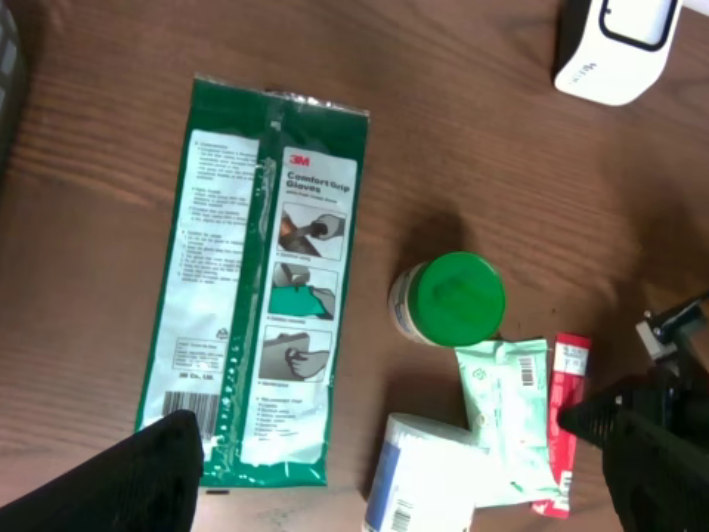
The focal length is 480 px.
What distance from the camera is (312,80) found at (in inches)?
16.28

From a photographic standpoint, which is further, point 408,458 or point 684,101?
point 684,101

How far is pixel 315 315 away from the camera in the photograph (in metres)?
0.374

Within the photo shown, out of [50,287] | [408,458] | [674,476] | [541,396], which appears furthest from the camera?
[541,396]

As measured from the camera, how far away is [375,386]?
0.392 metres

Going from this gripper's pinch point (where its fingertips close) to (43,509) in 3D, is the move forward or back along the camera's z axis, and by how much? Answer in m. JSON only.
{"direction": "back", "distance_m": 0.032}

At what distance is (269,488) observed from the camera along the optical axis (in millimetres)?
369

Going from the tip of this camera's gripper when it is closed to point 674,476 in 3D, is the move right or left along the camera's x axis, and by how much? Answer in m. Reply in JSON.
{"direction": "right", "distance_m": 0.040}

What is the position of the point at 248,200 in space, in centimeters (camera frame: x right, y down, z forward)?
(-8.0, -5.0, 37.8)

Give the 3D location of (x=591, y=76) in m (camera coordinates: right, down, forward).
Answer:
(0.221, -0.178, 0.426)

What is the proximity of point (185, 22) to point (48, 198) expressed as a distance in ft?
0.570

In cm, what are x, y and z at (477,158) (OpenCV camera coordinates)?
(11.3, -9.8, 43.1)

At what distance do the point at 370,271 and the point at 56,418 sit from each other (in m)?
0.247

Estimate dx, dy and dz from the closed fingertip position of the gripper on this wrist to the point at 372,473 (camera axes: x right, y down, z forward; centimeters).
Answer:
(0.7, 13.2, 28.9)

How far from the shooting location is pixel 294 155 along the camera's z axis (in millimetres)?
391

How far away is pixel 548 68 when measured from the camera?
456 millimetres

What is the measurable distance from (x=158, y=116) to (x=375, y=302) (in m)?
0.225

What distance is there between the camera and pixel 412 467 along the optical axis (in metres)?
0.326

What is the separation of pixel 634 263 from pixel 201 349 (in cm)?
40.0

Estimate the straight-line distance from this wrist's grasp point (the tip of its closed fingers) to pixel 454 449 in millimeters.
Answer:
261

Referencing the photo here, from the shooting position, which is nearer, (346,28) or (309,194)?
(309,194)

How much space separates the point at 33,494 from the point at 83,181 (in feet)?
1.173

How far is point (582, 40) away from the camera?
399mm

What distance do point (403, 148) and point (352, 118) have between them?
5.1 cm

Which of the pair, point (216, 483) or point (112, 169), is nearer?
point (216, 483)

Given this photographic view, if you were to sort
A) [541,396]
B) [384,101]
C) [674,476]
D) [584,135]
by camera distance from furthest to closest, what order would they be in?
1. [584,135]
2. [384,101]
3. [541,396]
4. [674,476]

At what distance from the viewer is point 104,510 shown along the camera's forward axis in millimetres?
70
